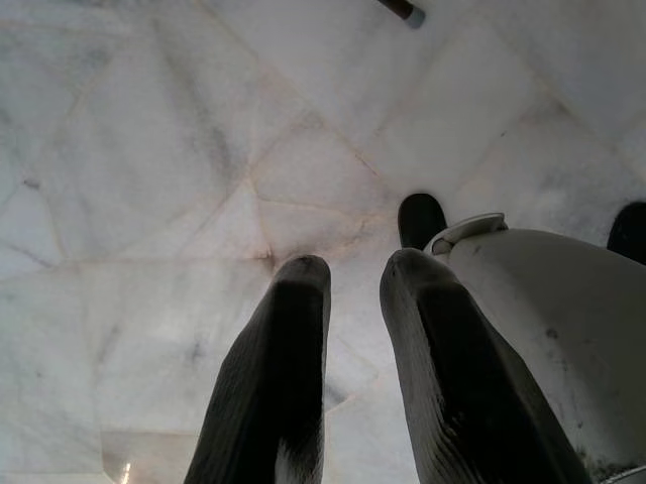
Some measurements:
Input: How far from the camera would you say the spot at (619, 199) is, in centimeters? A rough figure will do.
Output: 58 centimeters.
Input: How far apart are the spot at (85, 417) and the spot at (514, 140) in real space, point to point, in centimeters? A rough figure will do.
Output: 88 centimeters.
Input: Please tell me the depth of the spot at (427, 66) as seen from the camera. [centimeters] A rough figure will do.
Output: 59 centimeters.
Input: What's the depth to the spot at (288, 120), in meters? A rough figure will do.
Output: 0.63 meters.
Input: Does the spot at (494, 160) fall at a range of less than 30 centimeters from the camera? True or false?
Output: False.
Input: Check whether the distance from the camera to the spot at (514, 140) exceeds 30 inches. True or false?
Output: False.
